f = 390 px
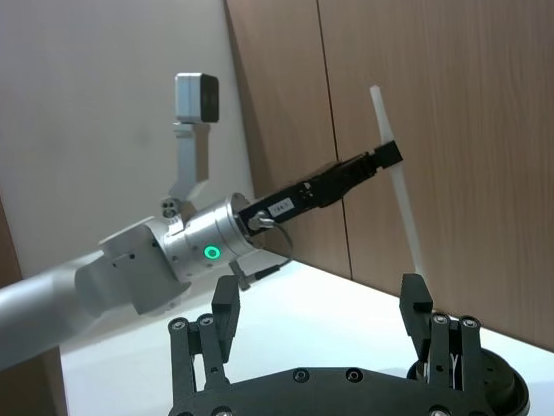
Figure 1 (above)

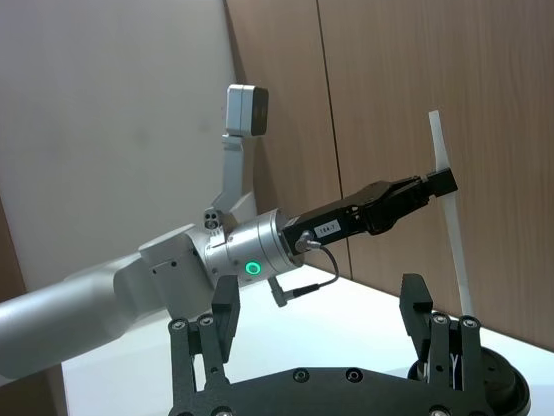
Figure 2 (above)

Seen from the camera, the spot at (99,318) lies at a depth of 34 centimeters.
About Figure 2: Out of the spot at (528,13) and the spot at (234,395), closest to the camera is the spot at (234,395).
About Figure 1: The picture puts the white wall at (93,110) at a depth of 81 centimeters.
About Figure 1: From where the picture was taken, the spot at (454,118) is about 50 centimeters away.
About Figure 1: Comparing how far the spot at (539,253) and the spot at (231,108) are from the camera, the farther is the spot at (231,108).
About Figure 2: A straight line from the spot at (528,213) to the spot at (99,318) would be 47 centimeters long.
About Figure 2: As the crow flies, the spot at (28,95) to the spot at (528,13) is 81 centimeters.
